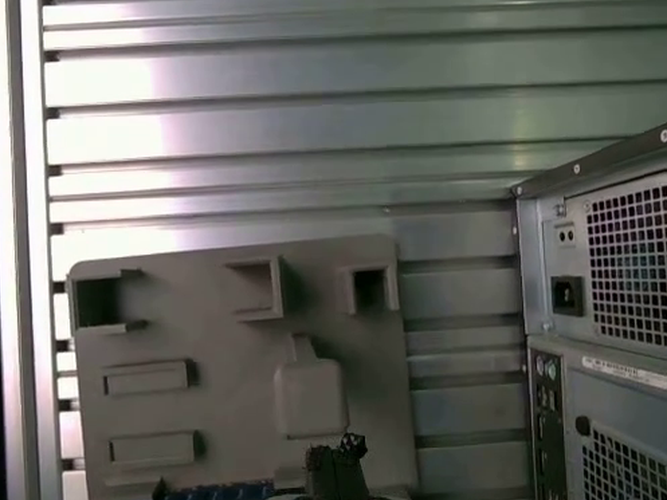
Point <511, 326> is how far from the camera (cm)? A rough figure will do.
37
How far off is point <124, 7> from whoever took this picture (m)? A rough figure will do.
0.36
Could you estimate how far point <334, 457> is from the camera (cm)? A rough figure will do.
15
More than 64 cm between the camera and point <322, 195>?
no
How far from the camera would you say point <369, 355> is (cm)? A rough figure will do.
35
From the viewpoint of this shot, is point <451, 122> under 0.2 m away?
no
